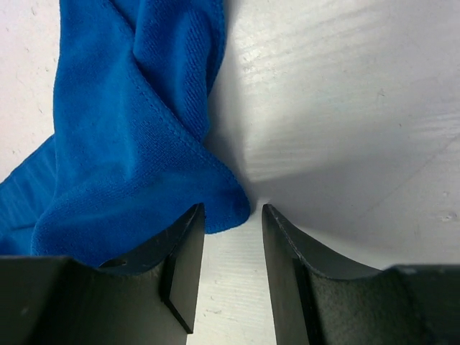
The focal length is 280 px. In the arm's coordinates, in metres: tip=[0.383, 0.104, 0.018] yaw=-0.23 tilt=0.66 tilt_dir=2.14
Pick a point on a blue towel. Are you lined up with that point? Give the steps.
Blue towel: pixel (123, 165)
Spot straight below the gripper: (236, 208)
Error right in the picture ≈ -0.047 m
Error up in the picture ≈ 0.026 m
Picture right, in the arm's axes = (cos(yaw), sin(yaw)) = (cos(-0.23), sin(-0.23)) = (0.974, -0.228)
Picture up, in the arm's axes = (-sin(yaw), cos(yaw)) = (0.228, 0.974)
Move = error right × picture right + error up × picture up = -0.047 × (0.974, -0.228) + 0.026 × (0.228, 0.974) = (-0.040, 0.036) m
Goal = tip + move = (0.383, 0.104) + (-0.040, 0.036) = (0.343, 0.140) m
Length of the move = √((-0.040)² + 0.036²) = 0.054 m
Lined up (within 0.02 m)? 0.054 ≥ 0.02, so no
